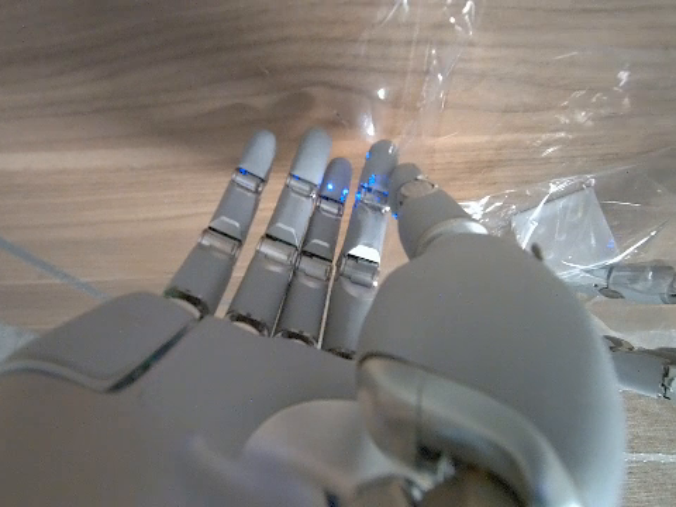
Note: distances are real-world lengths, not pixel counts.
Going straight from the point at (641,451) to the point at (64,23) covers 84.8 centimetres.
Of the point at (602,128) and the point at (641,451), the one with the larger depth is the point at (641,451).
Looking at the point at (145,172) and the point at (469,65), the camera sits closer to the point at (469,65).
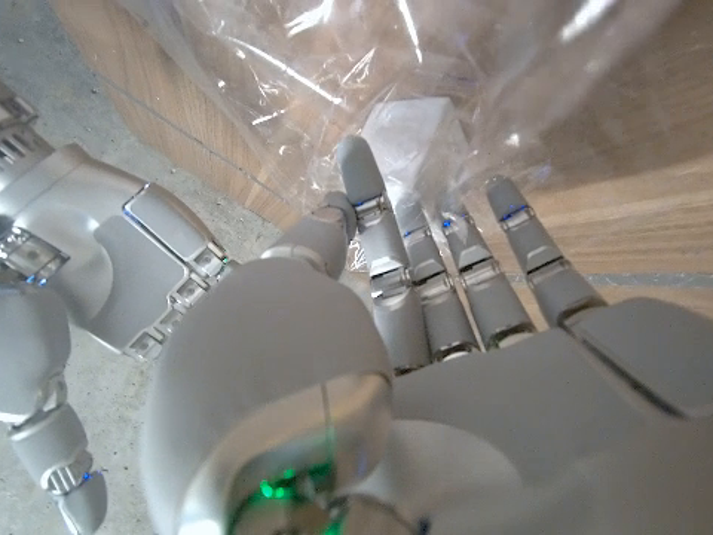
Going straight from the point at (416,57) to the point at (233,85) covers 16.9 centimetres.
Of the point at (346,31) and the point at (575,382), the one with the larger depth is the point at (346,31).
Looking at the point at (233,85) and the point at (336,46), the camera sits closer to the point at (336,46).
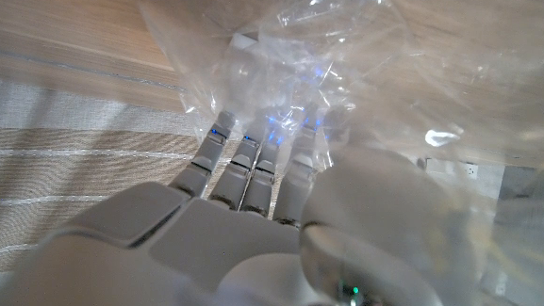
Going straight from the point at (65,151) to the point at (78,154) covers 2.7 centimetres.
